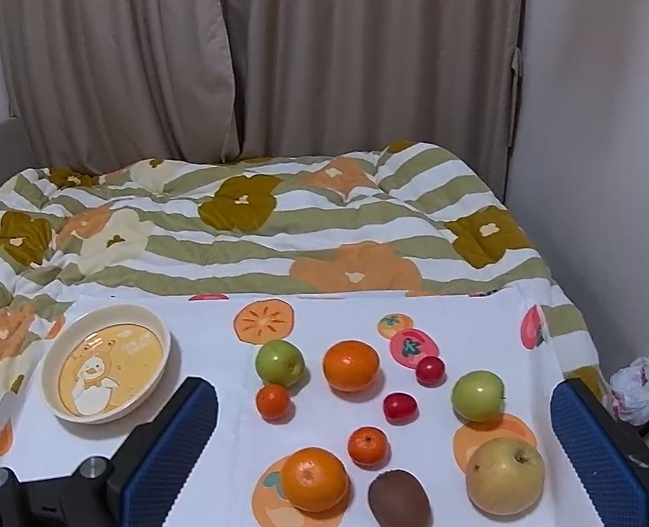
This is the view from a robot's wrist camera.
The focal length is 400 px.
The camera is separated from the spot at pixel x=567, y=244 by 1038 mm.
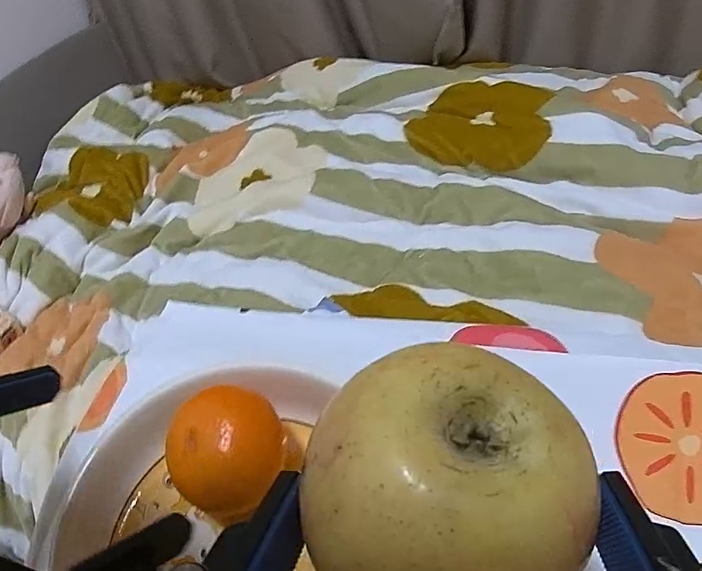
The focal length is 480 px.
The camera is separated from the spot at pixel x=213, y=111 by 1144 mm.
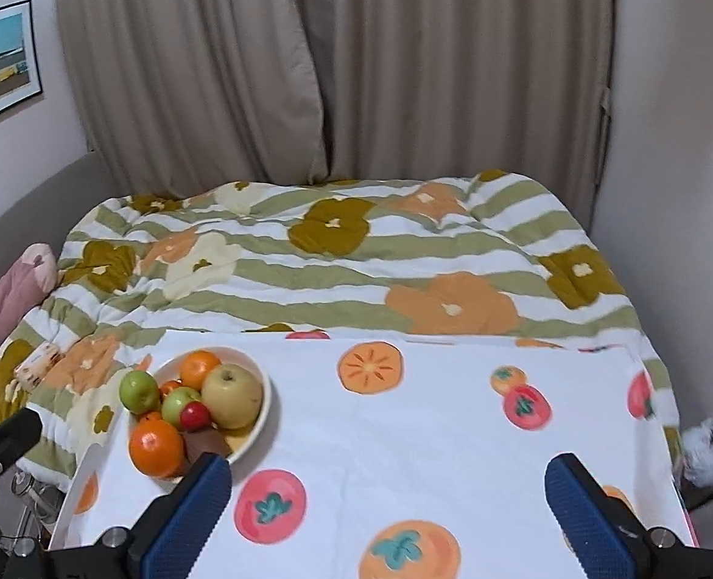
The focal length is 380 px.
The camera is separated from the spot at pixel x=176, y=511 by 73 mm.
